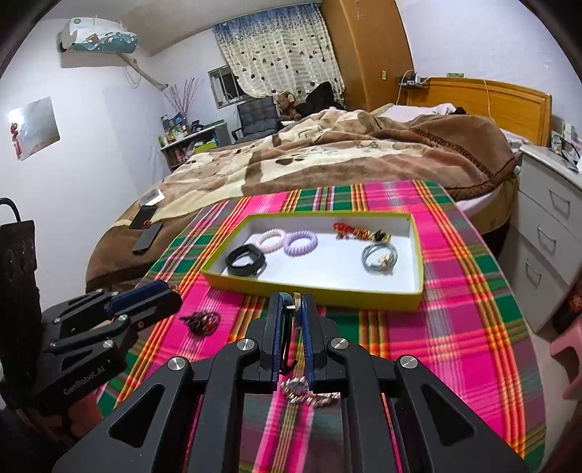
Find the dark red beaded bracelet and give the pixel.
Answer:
(202, 322)

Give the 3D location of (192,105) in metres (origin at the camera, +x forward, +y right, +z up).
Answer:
(2.229, -1.215, 1.742)

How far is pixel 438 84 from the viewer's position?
1.06 meters

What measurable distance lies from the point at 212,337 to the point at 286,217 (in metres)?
0.23

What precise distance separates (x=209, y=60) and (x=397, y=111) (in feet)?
7.43

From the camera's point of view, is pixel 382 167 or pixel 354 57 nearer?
pixel 382 167

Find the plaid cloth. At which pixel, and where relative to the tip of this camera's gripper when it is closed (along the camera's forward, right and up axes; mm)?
[455, 346], offset (30, 163, -65)

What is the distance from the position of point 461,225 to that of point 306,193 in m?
0.33

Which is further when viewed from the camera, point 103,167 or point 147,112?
point 147,112

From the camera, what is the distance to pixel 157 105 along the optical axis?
6.572 ft

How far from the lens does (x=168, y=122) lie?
2.19m

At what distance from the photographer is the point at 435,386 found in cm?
4.6

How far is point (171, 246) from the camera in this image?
0.45 meters

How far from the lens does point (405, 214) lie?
296 millimetres

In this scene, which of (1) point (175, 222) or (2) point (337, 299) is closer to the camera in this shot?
(2) point (337, 299)

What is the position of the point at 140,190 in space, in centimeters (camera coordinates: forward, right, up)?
(177.9, -145.1, 52.3)

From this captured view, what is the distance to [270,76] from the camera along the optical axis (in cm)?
207.9

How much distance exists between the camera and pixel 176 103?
216.6 centimetres

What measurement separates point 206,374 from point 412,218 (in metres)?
0.31
